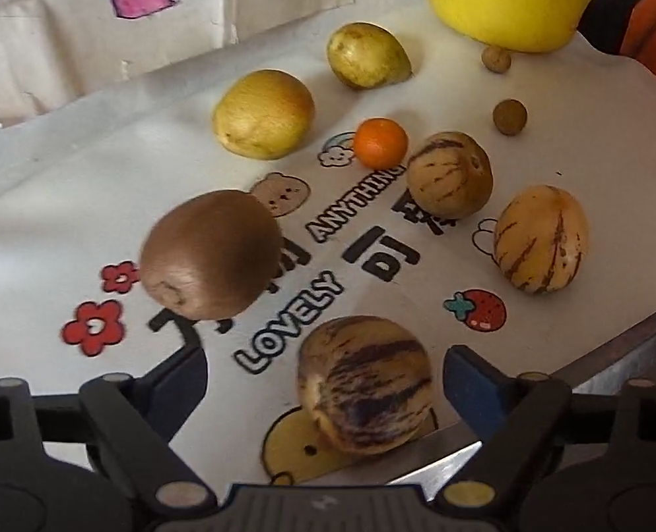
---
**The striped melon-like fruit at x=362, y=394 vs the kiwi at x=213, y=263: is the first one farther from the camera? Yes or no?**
No.

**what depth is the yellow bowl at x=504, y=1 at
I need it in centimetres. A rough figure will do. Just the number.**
39

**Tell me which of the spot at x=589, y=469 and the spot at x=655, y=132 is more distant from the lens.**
spot at x=655, y=132

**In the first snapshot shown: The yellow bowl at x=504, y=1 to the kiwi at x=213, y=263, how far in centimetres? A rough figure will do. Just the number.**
38

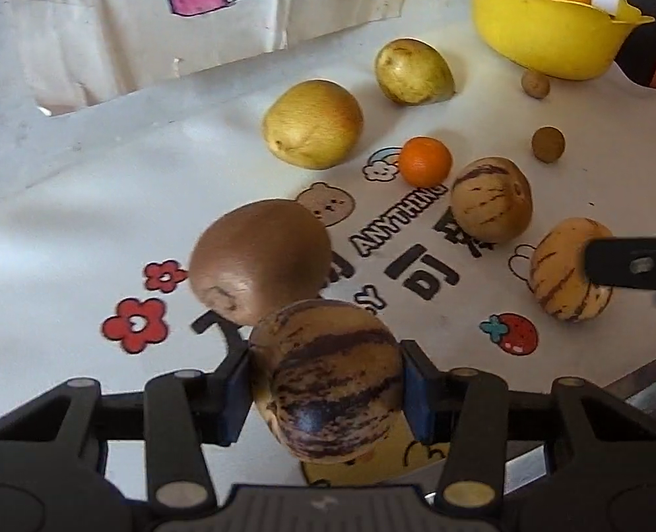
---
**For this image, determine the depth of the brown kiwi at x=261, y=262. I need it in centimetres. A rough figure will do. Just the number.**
19

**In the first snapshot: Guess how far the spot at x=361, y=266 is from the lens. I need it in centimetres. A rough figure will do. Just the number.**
25

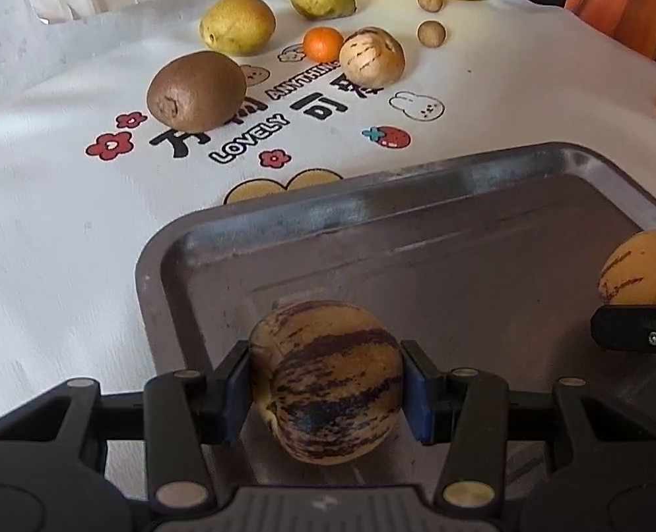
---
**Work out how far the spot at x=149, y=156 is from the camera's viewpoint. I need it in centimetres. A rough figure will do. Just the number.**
28

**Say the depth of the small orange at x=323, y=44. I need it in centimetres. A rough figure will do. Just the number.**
37

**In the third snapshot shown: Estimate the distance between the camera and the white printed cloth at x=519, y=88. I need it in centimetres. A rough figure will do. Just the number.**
39

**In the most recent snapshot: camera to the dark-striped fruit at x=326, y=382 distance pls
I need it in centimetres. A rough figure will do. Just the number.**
12

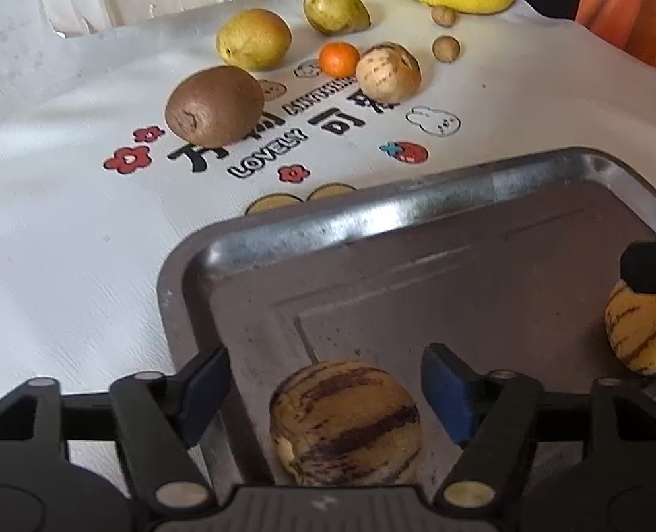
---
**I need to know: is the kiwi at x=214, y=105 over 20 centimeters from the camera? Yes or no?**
Yes.

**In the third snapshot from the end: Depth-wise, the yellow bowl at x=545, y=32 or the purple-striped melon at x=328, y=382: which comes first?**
purple-striped melon

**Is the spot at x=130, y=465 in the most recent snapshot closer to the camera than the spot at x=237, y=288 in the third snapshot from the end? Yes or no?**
Yes.

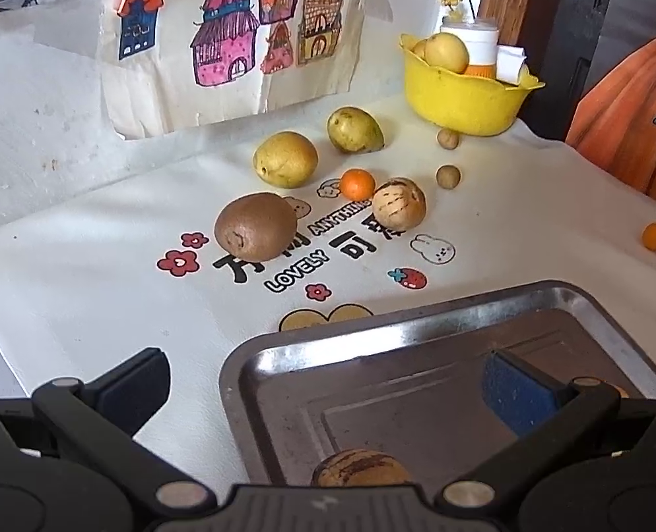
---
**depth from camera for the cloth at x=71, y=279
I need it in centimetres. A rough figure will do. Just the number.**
32

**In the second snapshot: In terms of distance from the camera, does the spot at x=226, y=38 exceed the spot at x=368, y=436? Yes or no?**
Yes.

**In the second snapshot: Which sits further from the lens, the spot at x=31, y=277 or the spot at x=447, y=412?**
spot at x=31, y=277

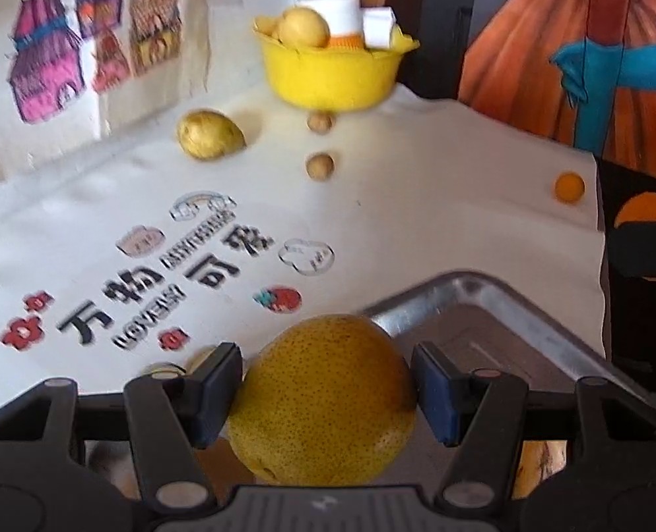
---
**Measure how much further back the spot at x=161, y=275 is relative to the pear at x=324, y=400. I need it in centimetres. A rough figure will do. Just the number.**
22

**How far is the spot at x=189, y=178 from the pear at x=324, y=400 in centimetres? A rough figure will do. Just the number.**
38

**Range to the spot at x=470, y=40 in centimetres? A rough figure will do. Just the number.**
82

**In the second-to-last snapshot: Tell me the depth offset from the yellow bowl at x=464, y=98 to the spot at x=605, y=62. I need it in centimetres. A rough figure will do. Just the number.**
18

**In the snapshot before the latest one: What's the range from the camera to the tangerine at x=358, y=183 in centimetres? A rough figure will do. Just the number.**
46

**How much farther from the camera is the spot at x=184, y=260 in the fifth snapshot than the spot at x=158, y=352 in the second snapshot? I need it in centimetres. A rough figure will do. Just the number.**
16

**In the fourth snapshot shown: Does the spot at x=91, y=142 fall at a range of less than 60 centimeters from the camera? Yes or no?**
Yes.

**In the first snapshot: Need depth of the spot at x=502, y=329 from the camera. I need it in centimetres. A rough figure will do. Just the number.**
22

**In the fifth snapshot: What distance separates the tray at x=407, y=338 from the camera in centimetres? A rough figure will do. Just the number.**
33

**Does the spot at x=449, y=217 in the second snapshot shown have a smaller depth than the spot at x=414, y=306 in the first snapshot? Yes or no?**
No.

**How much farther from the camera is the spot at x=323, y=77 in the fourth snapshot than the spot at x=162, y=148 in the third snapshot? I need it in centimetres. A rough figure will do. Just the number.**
10

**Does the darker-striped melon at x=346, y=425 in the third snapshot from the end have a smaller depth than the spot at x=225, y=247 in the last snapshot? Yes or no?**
Yes.

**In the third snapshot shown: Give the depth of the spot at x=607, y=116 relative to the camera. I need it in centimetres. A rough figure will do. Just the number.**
38

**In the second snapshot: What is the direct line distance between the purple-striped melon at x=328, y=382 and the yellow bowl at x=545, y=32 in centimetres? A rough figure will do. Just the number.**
43

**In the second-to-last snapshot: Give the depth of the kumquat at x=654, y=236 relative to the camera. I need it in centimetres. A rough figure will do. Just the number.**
49

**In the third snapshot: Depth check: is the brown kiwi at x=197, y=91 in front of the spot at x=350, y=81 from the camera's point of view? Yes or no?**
Yes.

